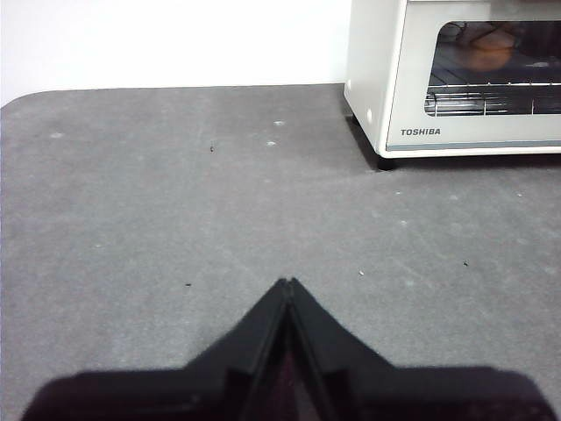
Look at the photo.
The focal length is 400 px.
Prompt: does the camera sit more than 45 cm from the point at x=202, y=30
a: Yes b: No
Response: a

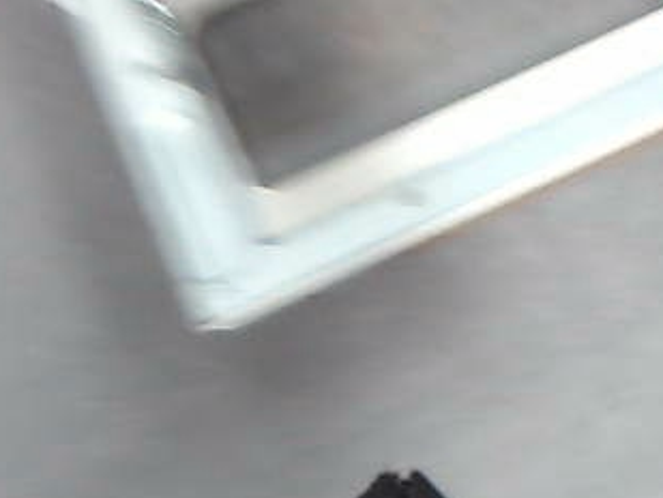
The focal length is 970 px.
Prompt: does the camera sit more than 60 cm from the point at x=361, y=359
a: Yes b: No
Response: b

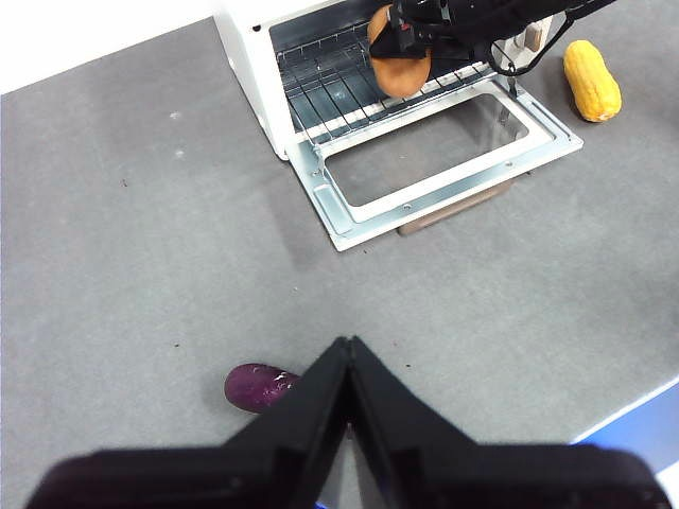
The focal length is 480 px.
Prompt: does the camera sit more than 76 cm from the point at x=157, y=260
a: Yes b: No
Response: b

